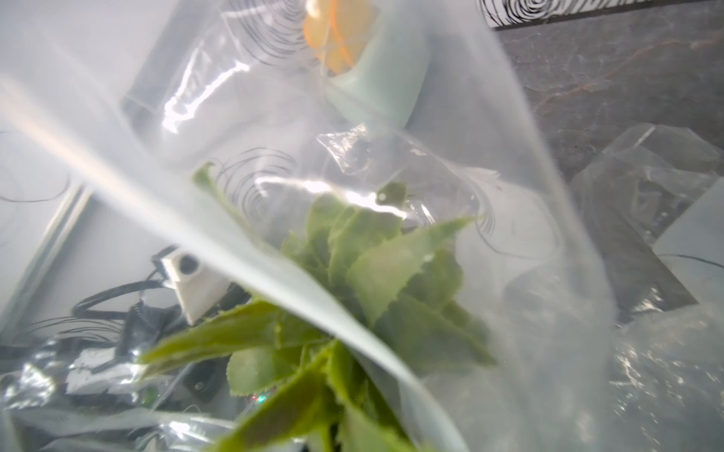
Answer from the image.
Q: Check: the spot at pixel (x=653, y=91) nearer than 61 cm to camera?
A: yes
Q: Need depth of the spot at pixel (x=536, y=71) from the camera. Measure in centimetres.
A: ~40.4 cm
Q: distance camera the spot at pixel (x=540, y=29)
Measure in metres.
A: ~0.426 m
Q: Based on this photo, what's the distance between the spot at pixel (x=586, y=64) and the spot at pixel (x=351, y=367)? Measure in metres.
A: ~0.506 m
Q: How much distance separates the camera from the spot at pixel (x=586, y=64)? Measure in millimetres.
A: ~360 mm
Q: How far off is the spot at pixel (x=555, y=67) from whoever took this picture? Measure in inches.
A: ~15.2 in
